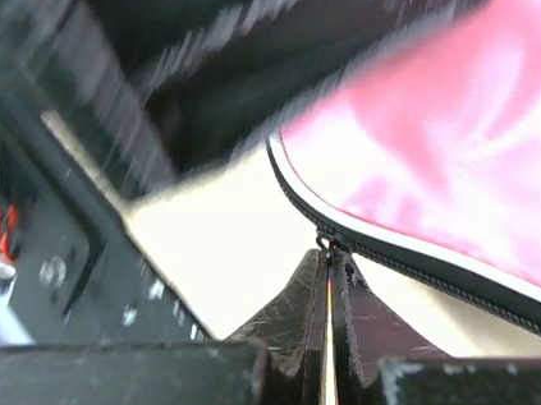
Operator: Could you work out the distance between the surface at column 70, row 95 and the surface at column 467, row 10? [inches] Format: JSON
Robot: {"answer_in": 3.1}
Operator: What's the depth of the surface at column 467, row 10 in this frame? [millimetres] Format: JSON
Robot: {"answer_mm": 100}
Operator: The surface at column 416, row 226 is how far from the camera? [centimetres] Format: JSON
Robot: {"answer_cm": 12.6}
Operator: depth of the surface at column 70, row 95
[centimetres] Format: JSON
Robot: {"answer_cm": 6.7}
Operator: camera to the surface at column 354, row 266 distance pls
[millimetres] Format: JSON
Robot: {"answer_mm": 125}
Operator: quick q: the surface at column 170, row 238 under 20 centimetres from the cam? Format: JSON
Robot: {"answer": false}
